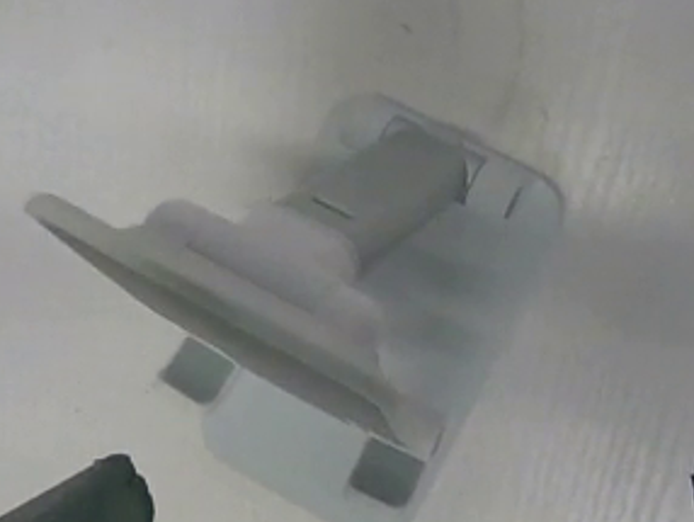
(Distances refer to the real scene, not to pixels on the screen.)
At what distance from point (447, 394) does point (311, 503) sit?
0.173 feet

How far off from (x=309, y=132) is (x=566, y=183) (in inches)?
2.72

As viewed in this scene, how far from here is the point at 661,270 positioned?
22.6 centimetres

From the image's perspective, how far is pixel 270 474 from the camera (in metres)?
0.270

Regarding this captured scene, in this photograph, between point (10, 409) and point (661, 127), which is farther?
point (10, 409)

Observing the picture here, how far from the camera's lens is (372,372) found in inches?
5.93

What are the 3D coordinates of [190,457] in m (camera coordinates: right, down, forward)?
(-0.046, 0.058, 0.279)

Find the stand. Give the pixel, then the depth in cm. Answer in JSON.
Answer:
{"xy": [464, 261], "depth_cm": 24.4}

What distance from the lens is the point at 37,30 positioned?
0.281 meters

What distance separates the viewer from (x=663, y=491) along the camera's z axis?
0.757ft

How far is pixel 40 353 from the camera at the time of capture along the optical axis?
11.54 inches

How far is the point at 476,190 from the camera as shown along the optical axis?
241 millimetres

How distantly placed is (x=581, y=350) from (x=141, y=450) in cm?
13.4

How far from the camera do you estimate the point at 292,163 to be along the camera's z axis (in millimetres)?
258

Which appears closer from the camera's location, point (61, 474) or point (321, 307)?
point (321, 307)

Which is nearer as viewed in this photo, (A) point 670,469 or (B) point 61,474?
(A) point 670,469

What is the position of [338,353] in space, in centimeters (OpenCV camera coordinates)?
(-0.1, 1.5, 15.0)

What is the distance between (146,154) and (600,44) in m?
0.126
